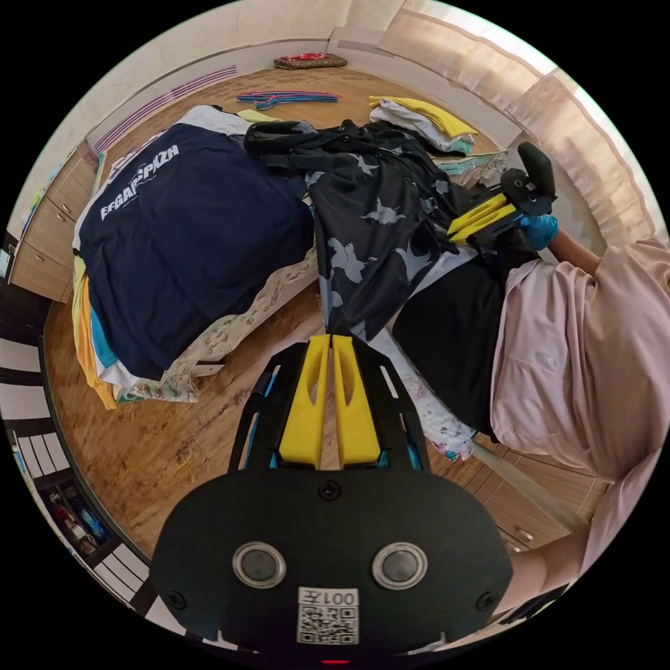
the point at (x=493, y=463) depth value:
258 mm.
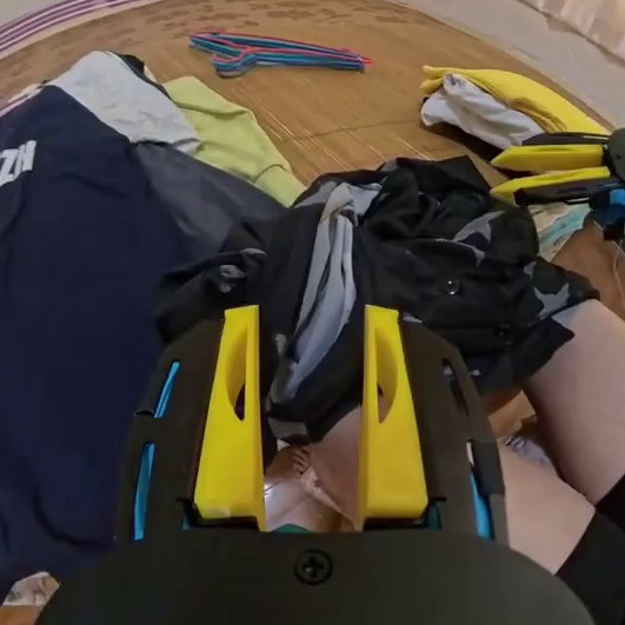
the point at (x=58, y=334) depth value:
238 mm.
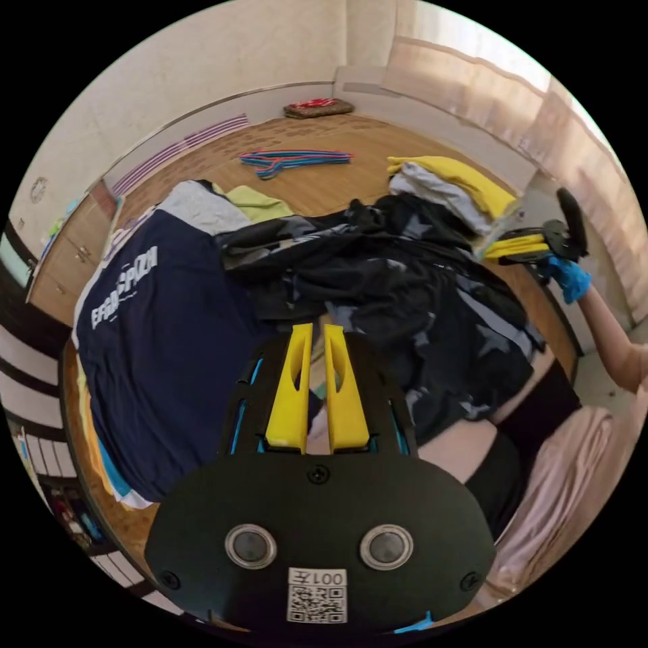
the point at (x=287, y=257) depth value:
271 mm.
